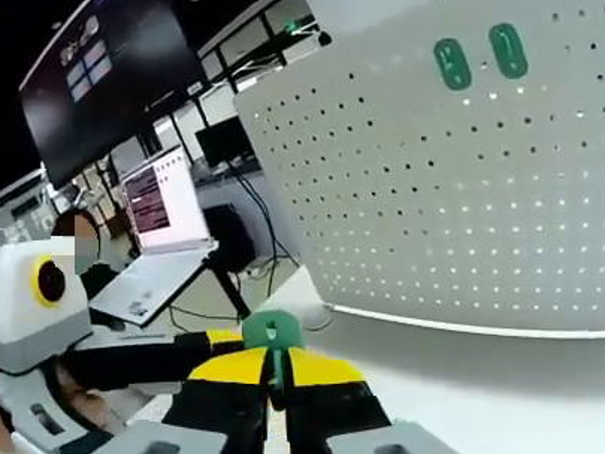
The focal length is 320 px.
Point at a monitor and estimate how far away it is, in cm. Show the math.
Location: (221, 141)
Edge pixels: (217, 123), (231, 159)
Size in pixels = sqrt((231 - 217)^2 + (159 - 123)^2) = 39 px
Actual size: about 36.6 cm
Distance = focal length * actual size / size in pixels = 320 * 36.6 / 39 = 300.3 cm
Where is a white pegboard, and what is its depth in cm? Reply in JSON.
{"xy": [487, 248], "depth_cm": 26.9}
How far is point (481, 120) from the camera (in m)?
0.222
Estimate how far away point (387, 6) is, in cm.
211.4
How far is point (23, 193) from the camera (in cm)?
432.8
